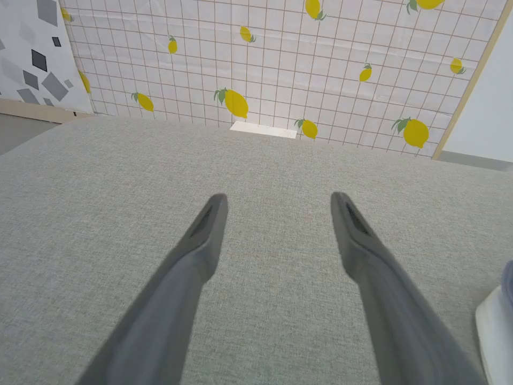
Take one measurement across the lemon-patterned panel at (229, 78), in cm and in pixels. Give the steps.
Actual span ~ 119.2 cm
Endpoints: (87, 78), (473, 78)
Span in pixels = 473 - 87 = 386 px
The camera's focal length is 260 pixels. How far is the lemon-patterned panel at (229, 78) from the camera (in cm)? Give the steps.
Distance from the camera = focal length * actual span / span in pixels = 260 * 119.2 / 386 = 80.3 cm
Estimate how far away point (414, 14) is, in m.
0.632
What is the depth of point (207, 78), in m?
0.822
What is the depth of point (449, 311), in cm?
18.8
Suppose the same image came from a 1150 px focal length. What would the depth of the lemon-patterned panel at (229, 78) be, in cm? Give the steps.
Distance from the camera = focal length * actual span / span in pixels = 1150 * 119.2 / 386 = 355.1 cm
